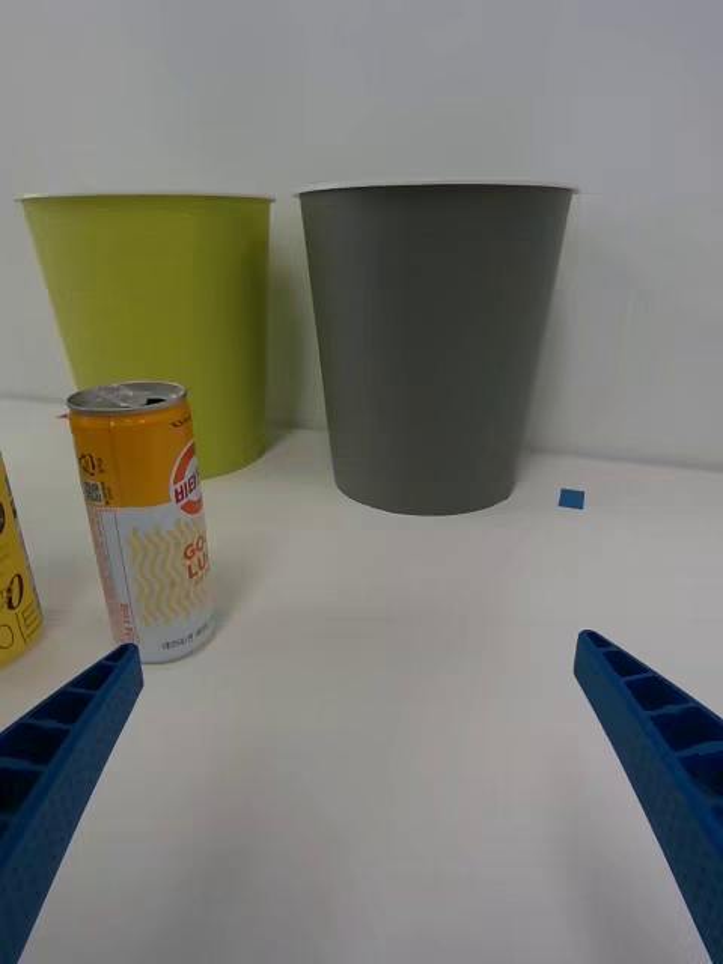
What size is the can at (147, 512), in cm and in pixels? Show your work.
Physical size: about 13.9 cm
Edges: (124, 383), (174, 659)
Apparent size = sqrt((174 - 124)^2 + (659 - 383)^2) = 280 px
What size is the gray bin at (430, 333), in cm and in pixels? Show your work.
Physical size: about 22.8 cm
Edges: (436, 184), (436, 514)
Apparent size = 514 - 184 = 330 px
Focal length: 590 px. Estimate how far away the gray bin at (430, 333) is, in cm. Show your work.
Distance = focal length * physical size / apparent size = 590 * 22.8 / 330 = 40.8 cm
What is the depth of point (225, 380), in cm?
50.2
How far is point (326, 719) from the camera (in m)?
0.267
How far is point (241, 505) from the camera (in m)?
0.475
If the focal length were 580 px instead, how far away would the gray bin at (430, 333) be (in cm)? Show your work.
Distance = focal length * physical size / apparent size = 580 * 22.8 / 330 = 40.1 cm
